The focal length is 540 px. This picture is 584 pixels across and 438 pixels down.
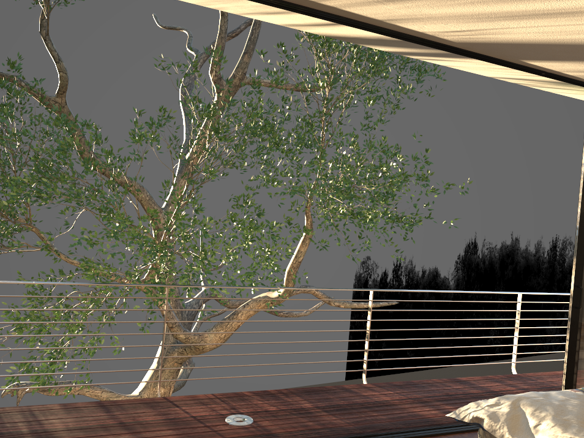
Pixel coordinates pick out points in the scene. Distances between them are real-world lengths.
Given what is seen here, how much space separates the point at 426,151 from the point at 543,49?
14.7 feet

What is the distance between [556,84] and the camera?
415 cm

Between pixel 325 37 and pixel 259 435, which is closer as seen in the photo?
pixel 259 435

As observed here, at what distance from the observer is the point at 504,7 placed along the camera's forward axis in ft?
7.65

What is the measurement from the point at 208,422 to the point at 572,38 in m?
3.00

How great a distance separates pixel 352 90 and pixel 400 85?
70 cm

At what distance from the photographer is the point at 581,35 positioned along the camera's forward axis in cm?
258

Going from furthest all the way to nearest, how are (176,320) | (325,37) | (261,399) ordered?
(176,320) → (325,37) → (261,399)

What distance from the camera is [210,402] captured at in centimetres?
374

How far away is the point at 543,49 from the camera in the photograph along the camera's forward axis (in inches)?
119

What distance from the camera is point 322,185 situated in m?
6.34

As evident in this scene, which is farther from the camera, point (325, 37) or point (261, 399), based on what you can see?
point (325, 37)

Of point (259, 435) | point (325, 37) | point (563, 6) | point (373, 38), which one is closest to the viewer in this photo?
point (563, 6)

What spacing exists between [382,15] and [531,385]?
353 centimetres

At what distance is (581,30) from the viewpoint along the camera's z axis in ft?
8.18

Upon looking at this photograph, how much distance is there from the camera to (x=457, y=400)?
13.5 ft

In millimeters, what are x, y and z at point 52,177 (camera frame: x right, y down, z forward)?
(-3093, -539, 7192)

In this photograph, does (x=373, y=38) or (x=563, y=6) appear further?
(x=373, y=38)

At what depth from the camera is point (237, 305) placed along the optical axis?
44.7 feet

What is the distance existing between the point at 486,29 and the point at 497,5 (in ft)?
1.51

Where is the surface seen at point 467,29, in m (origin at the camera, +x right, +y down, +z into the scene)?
(0.94, -1.02, 2.84)

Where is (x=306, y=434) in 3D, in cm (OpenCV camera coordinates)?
(9, 132, 332)

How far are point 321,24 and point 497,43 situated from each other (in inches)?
42.8
